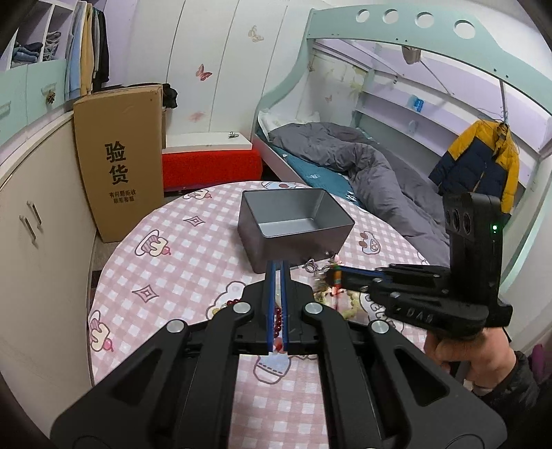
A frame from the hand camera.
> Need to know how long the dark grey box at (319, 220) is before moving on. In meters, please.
Physically, the dark grey box at (319, 220) is about 0.161 m in length.
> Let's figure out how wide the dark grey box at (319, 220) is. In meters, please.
For the dark grey box at (319, 220), the width is 0.114 m.
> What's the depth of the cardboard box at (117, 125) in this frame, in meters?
From the viewpoint of this photo, the cardboard box at (117, 125) is 0.674 m away.
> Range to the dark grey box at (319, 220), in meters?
The dark grey box at (319, 220) appears at a camera distance of 0.372 m.
